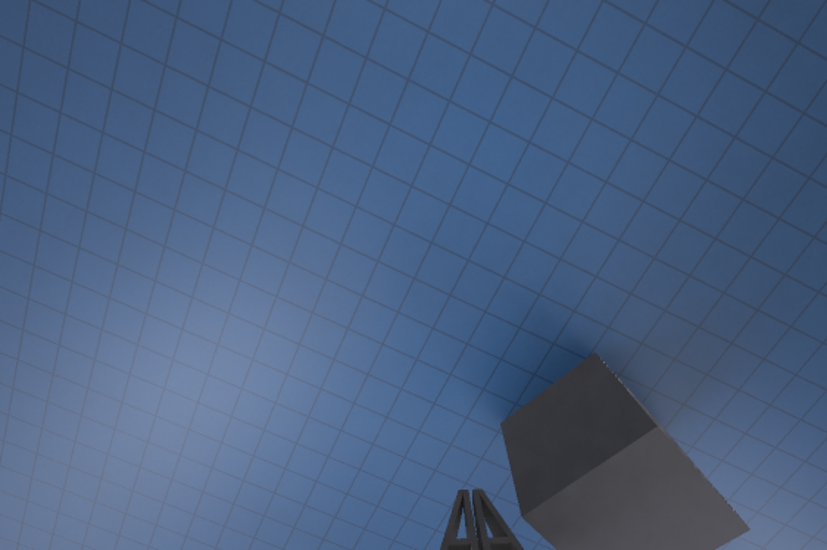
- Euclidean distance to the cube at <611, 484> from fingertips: 0.038 m
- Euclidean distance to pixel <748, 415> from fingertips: 0.088 m
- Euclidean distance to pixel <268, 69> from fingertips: 0.122 m
